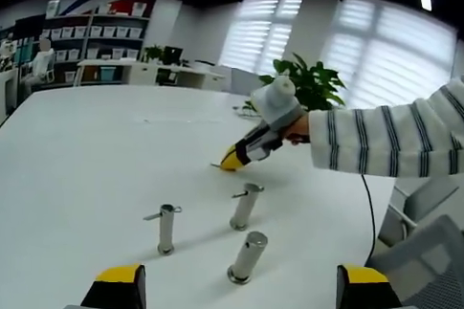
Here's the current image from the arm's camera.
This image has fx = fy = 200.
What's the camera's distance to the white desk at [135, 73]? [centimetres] Approx. 222.8 centimetres.
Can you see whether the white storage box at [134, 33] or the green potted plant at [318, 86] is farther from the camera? The white storage box.
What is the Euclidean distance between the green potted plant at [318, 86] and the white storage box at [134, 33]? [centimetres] Approx. 485.4 centimetres.
